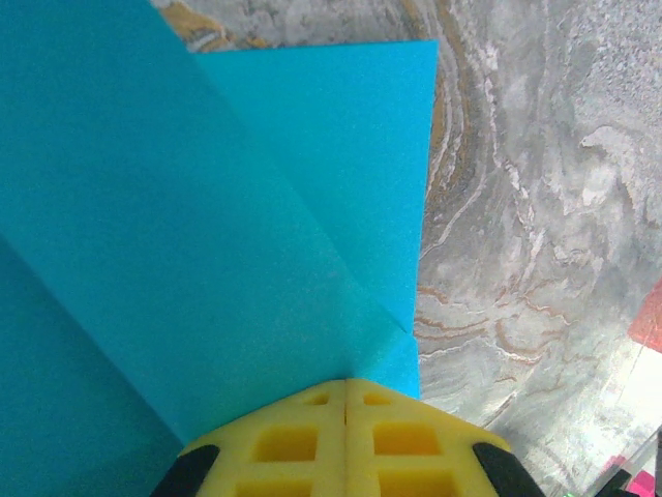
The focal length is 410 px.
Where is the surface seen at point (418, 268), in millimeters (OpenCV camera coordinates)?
(19, 5, 95)

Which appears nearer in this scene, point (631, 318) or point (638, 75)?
point (638, 75)

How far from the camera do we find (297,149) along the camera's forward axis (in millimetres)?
63

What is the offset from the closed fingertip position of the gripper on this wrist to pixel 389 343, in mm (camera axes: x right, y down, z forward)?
(11, -13, 1)

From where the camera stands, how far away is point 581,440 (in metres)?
0.265

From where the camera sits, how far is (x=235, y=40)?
0.176ft

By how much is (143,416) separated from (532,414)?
0.584 feet

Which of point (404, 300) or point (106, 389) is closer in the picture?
point (106, 389)

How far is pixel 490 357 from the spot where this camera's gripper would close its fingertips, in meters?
0.067

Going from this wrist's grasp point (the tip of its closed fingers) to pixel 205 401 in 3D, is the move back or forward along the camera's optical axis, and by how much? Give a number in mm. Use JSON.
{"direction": "back", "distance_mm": 25}

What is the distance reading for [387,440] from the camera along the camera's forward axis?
72 mm

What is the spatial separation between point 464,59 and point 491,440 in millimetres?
70

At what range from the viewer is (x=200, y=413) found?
0.225ft

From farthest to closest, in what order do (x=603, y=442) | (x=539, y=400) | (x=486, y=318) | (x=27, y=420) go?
(x=603, y=442), (x=539, y=400), (x=486, y=318), (x=27, y=420)

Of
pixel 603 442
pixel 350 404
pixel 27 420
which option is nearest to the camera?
pixel 27 420

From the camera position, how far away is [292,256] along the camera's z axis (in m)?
0.069

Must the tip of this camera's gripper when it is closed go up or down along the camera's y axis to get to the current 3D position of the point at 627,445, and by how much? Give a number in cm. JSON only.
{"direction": "down", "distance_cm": 15.8}

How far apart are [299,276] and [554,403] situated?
0.614 ft

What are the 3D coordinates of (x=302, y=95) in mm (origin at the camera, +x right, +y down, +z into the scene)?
(-5, -23, 61)

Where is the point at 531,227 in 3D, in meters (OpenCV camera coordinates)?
(0.058, -0.007, 0.121)

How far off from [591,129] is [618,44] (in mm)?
24

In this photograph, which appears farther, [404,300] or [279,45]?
[404,300]

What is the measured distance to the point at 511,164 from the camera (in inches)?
4.05

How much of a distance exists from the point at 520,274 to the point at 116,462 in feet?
0.380

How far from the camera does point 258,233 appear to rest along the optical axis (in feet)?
0.210

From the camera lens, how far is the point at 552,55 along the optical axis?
3.83 inches

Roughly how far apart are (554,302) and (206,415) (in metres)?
0.135
